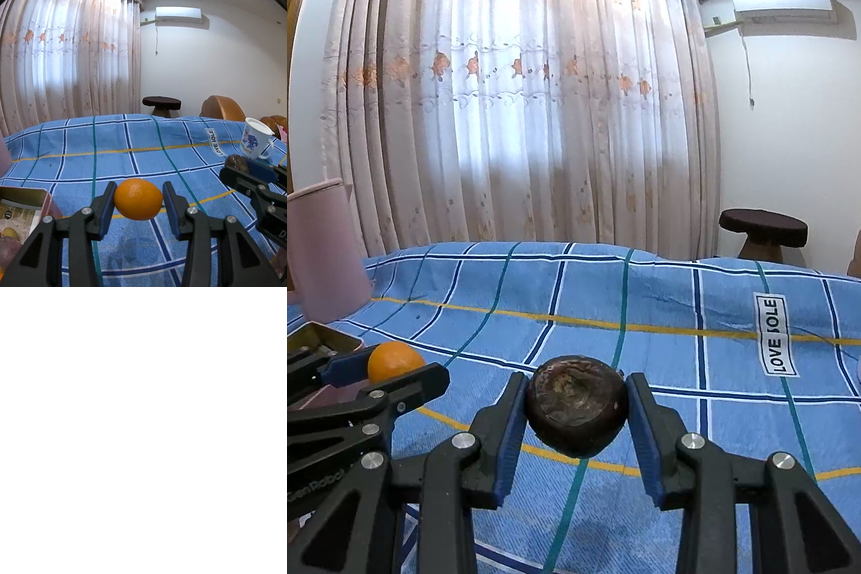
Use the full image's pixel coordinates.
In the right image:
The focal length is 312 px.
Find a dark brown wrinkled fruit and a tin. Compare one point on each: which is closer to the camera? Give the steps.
Dark brown wrinkled fruit: at (576, 411), depth ≈ 10.4 cm
Tin: at (333, 340), depth ≈ 26.5 cm
Depths: 10.4 < 26.5
Answer: dark brown wrinkled fruit
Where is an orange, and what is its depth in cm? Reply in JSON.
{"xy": [395, 359], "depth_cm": 14.6}
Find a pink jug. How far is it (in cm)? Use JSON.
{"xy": [313, 251], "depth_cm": 34.1}
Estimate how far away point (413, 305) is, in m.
0.401
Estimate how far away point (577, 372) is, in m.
0.112
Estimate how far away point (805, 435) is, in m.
0.163
